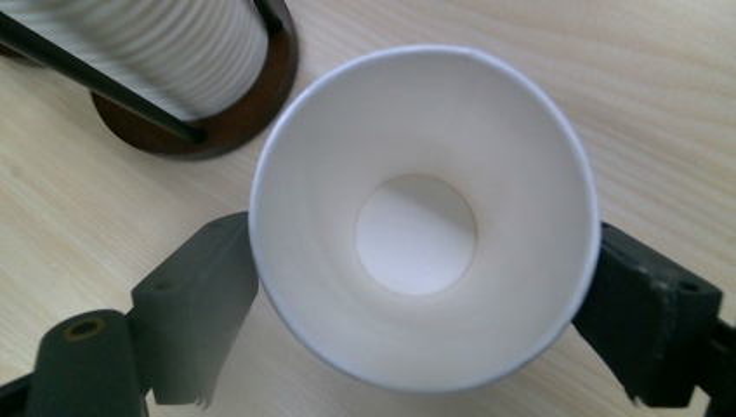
the spot at (84,33) observed depth ... 11.0 centimetres
the spot at (361,277) farther than the spot at (500,370) by ... 7.6 centimetres
the spot at (646,59) → the cup at (417,216) length ... 12.6 centimetres
the spot at (56,231) to the spot at (84,33) straight line ... 12.6 centimetres
camera range to the cup at (417,216) ... 17.1 centimetres
range to the spot at (56,231) ... 19.0 centimetres
